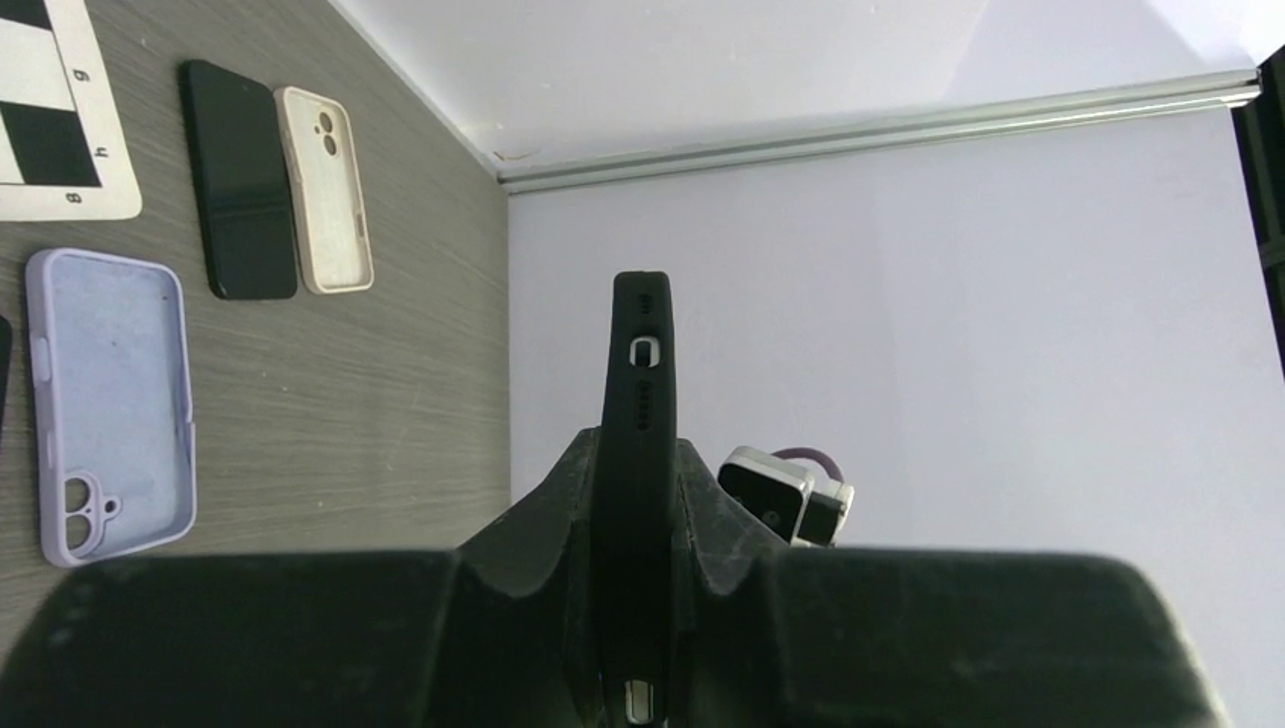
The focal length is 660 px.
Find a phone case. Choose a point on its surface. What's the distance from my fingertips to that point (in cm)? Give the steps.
Where the fingertips would meet: at (628, 446), depth ≈ 14.9 cm
Phone case: at (105, 299), depth ≈ 33.2 cm
Ahead = object depth − fingertip depth = 33.2 − 14.9 = 18.3 cm
Right of the fingertips ≈ -27.3 cm
Down from the fingertips ≈ -5.2 cm
Distance = √(ahead² + right² + down²) = √(18.3² + (-27.3)² + (-5.2)²) = 33.3 cm
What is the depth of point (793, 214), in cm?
87.3
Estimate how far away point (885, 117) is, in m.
0.845
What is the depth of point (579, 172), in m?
0.917
